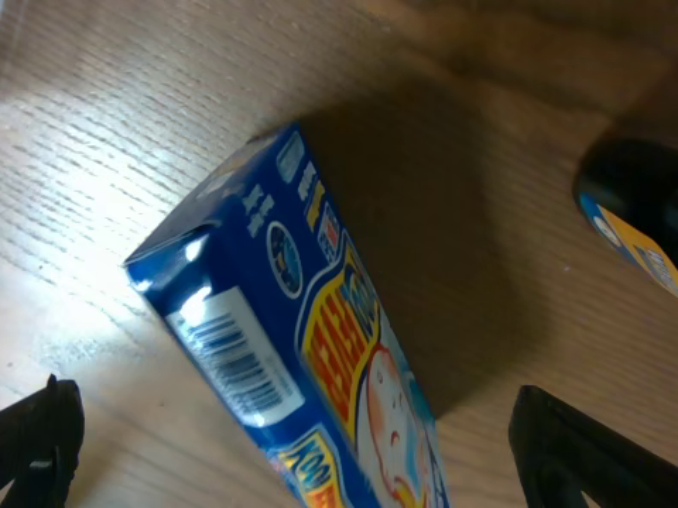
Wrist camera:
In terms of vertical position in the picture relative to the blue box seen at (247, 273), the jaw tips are further down.
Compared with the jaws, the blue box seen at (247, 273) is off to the left.
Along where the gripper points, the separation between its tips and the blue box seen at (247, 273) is 0.7 inches.
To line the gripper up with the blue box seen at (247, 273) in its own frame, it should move 0.4 inches left and 1.0 inches up.
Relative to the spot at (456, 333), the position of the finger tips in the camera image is lower.
